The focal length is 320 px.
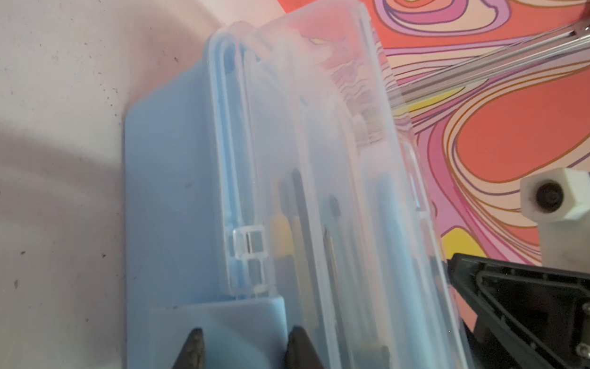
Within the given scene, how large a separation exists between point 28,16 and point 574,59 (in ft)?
2.810

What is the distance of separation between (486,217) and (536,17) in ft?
1.164

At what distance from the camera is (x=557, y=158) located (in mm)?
653

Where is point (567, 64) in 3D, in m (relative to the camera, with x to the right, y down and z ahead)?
(0.502, -0.215, 0.680)

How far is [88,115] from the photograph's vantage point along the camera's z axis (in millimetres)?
140

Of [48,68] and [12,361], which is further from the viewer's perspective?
[48,68]

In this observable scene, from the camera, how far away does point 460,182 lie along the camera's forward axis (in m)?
0.709

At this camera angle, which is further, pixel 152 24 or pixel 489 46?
pixel 489 46

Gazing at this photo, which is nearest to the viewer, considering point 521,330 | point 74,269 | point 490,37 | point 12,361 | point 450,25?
point 12,361

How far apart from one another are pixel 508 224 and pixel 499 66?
297 millimetres

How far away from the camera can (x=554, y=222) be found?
0.825 ft

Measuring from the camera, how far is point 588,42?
66.2cm

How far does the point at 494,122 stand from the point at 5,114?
793mm

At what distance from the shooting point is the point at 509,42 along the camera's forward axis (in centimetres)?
69.7

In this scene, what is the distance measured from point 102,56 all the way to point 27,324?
123mm

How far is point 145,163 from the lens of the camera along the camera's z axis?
0.143 m

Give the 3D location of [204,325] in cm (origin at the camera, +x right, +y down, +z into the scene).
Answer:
(-2.7, 3.8, 9.0)

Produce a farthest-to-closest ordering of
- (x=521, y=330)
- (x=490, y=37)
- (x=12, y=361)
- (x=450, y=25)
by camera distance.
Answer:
(x=490, y=37) → (x=450, y=25) → (x=521, y=330) → (x=12, y=361)

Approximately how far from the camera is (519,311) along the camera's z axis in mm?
208

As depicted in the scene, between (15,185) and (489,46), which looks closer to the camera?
(15,185)

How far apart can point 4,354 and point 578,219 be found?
0.317 m

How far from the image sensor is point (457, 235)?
27.17 inches

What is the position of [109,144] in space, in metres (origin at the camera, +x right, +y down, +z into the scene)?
(-0.095, -0.019, 0.148)
